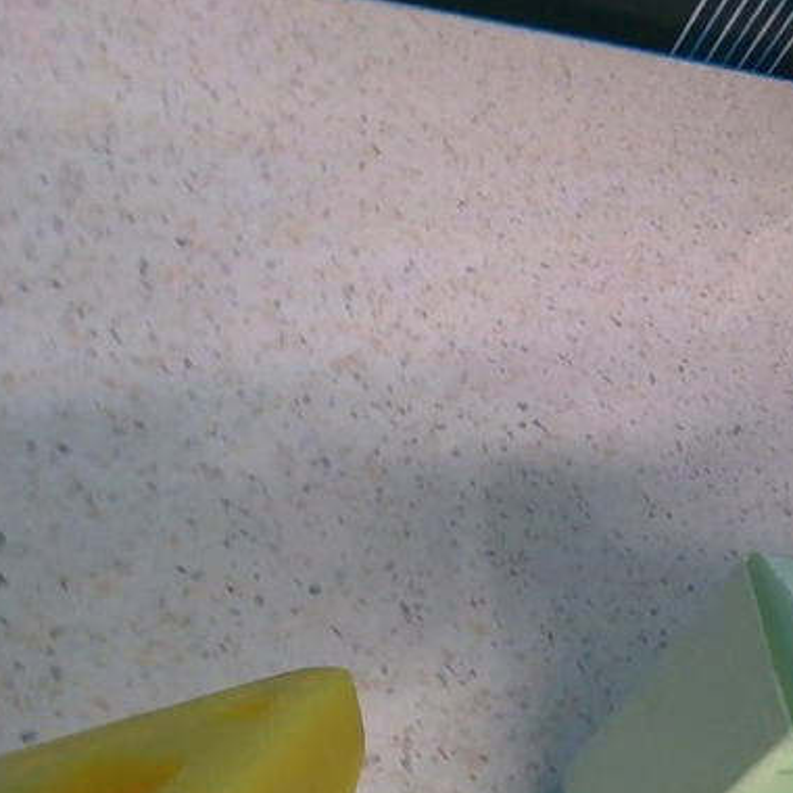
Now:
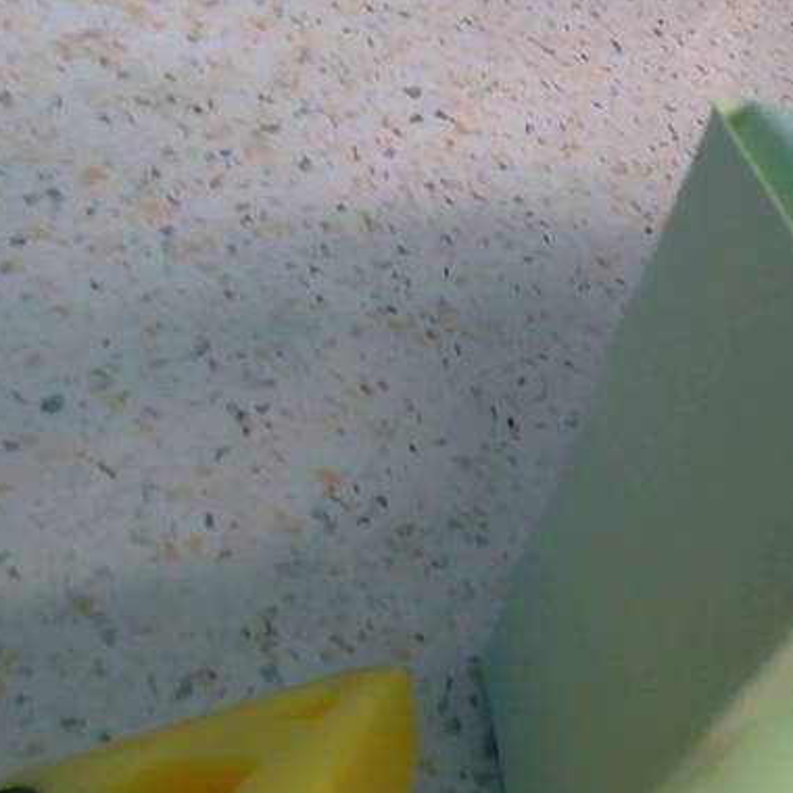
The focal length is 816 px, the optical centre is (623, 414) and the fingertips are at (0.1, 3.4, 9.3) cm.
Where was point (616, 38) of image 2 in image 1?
[653, 372]
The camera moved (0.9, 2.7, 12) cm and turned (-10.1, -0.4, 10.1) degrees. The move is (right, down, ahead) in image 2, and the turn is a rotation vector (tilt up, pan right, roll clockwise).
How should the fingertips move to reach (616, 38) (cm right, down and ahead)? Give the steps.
In image 1: (653, 372)
Lens distortion: small
With the camera's turn undone = (653, 372) rotated by (10.1, 0.4, -10.1) degrees = (639, 220)
Parallax in y = 220 − 38 = 182 px
Pixels from centre = 220 − 414 = -194 px
Depth = (focal length × move down − pixels from centre × move ahead) / parallax = (816 × 2.7 − (-194) × 12) / 182 = (2203.2 − (-2328)) / 182 = 4531.2 / 182 = 24.9 cm
Right of the camera = (x − centre x) × depth / focal length = (616 − 623) × 24.9 / 816 = -0.2 cm
Down from the camera = (y − centre y) × depth / focal length = (38 − 414) × 24.9 / 816 = -11.5 cm
From the fingertips = (right, down, depth) − fingertips = (-0.2, -11.5, 24.9) − (0.1, 3.4, 9.3) = (-0.3, -14.9, 15.6) cm
Would closing now pinch that exact spot? no
